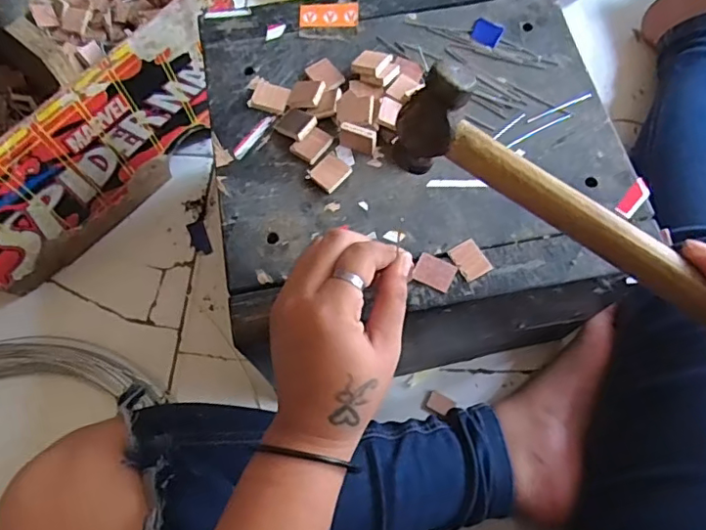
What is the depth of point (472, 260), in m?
0.343
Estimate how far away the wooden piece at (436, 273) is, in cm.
34.3
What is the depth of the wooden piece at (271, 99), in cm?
39.3
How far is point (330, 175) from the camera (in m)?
0.367
